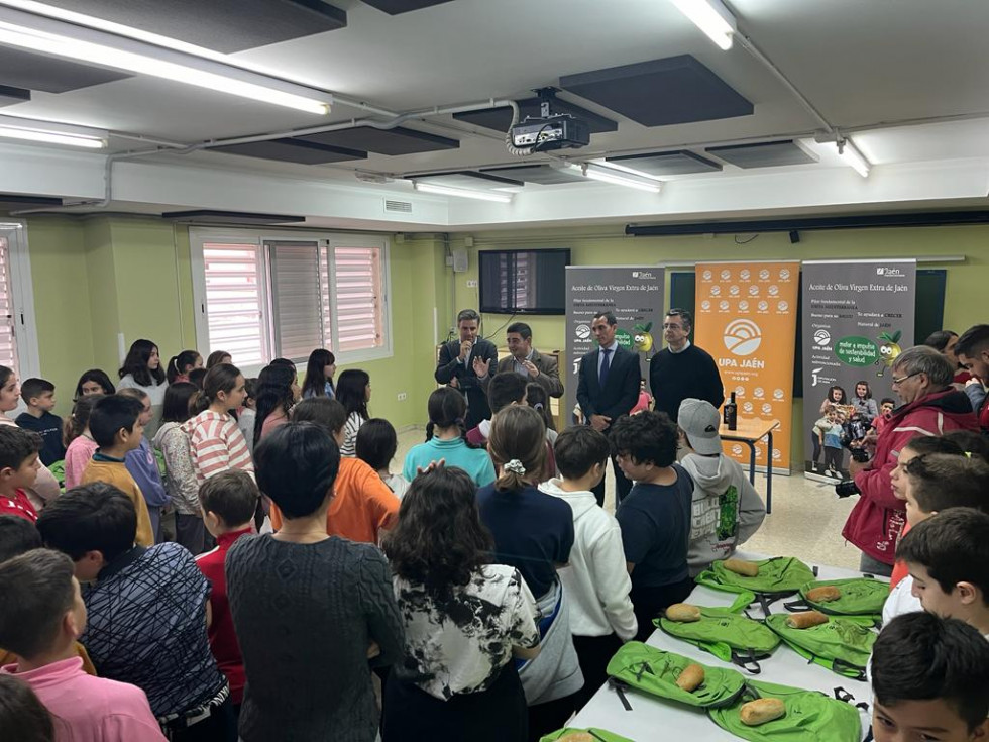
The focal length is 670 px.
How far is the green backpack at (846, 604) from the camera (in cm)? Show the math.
Opposite edges: (798, 593), (886, 598)
True size ≈ 30.6 cm
Size in the image = √((886 − 798)² + (598 − 593)²) = 88 px
Depth = focal length × true size / size in the image = 670 × 30.6 / 88 = 233.0 cm
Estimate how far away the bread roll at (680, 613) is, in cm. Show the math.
Opposite edges: (664, 613), (701, 613)
True size ≈ 12.3 cm
Size in the image = 701 − 664 = 37 px
Depth = focal length × true size / size in the image = 670 × 12.3 / 37 = 222.7 cm
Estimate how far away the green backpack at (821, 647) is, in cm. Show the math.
Opposite edges: (765, 622), (871, 648)
True size ≈ 33.9 cm
Size in the image = √((871 − 765)² + (648 − 622)²) = 109 px
Depth = focal length × true size / size in the image = 670 × 33.9 / 109 = 208.4 cm
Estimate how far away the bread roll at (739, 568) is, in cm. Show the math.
Opposite edges: (723, 563), (758, 572)
True size ≈ 13.9 cm
Size in the image = √((758 − 723)² + (572 − 563)²) = 36 px
Depth = focal length × true size / size in the image = 670 × 13.9 / 36 = 258.7 cm
